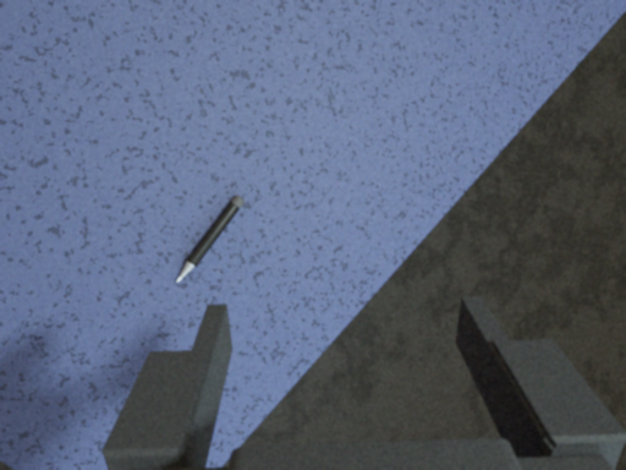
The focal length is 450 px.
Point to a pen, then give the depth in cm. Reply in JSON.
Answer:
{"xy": [212, 235], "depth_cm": 38.1}

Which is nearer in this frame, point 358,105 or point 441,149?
point 358,105

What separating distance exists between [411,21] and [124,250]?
34.4 cm

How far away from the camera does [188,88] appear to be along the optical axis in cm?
37.7

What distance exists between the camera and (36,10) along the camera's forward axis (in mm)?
336

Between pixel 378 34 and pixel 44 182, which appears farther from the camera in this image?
pixel 378 34

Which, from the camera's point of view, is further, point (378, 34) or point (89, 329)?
point (378, 34)

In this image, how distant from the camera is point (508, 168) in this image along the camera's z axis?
1.644 meters

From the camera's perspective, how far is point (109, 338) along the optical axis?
368 millimetres

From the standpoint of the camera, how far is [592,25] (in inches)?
20.81

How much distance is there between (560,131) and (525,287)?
23.85 inches

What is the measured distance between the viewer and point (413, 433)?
1.575 metres

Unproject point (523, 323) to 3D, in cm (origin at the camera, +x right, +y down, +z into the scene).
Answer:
(80.1, 33.7, 171.8)

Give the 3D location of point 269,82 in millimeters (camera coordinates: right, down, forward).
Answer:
(-38, -135, 400)

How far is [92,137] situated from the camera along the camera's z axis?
35.4 cm

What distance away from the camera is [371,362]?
1.497m

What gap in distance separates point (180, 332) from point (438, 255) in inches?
51.03

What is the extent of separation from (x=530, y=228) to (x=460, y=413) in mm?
729
